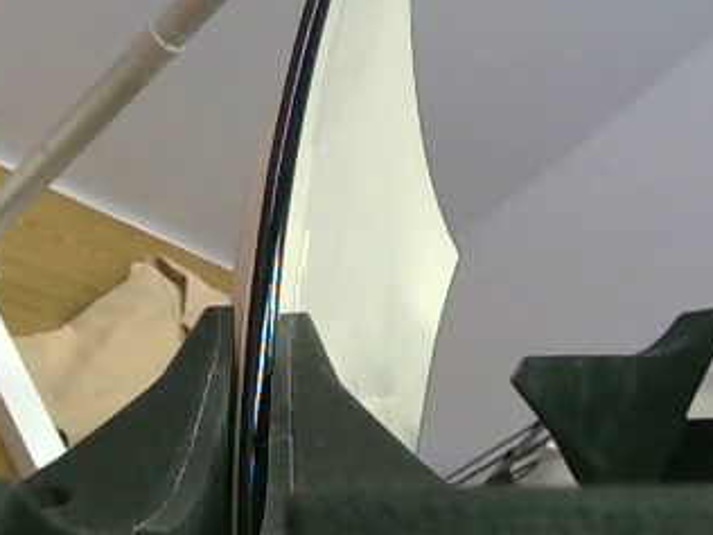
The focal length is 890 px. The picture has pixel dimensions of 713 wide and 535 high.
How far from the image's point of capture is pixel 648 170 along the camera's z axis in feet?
3.19

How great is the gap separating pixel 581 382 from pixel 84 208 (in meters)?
0.60

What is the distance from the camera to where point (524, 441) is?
1.894ft

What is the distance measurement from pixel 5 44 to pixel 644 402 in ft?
1.86

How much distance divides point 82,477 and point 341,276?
0.327ft

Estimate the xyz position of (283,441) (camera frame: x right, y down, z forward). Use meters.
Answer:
(-0.008, 0.018, 0.090)

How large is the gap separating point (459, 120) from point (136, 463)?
0.87 metres

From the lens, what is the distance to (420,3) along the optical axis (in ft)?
2.61

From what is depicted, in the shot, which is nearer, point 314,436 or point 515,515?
point 515,515

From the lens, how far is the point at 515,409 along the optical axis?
98.1 cm

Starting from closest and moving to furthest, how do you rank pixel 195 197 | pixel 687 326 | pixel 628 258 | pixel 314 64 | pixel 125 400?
pixel 314 64, pixel 687 326, pixel 125 400, pixel 195 197, pixel 628 258

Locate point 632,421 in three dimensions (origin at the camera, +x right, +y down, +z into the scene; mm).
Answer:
(103, 57, 339)

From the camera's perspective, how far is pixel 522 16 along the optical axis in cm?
84.9

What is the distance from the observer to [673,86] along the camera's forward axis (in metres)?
0.98

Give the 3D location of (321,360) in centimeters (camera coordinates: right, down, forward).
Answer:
(-0.5, 1.2, 11.9)

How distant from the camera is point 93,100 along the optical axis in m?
0.53

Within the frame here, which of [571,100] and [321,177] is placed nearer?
[321,177]

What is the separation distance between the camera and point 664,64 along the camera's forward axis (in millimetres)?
974

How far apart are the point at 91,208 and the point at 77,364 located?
0.700 ft

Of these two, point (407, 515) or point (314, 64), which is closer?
point (407, 515)

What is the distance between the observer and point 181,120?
804 millimetres

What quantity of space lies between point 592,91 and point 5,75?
1.981 feet

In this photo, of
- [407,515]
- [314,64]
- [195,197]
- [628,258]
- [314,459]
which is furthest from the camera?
[628,258]
